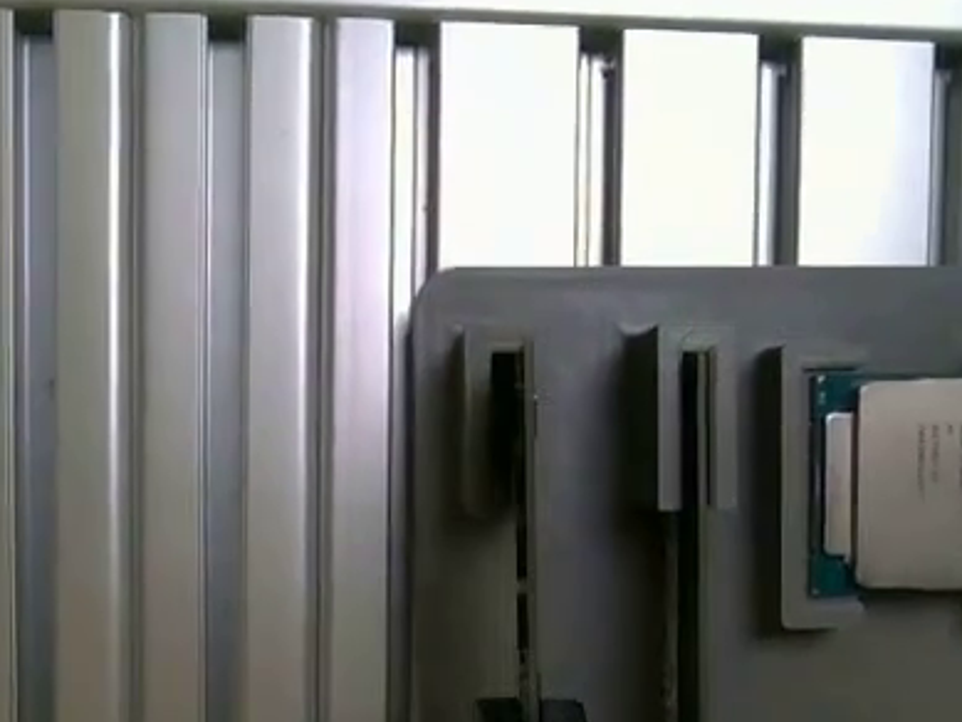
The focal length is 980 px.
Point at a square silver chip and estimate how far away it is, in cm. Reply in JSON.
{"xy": [945, 446], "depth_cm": 19.2}
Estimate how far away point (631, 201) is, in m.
0.209
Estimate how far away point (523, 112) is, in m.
0.208
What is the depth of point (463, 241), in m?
0.207
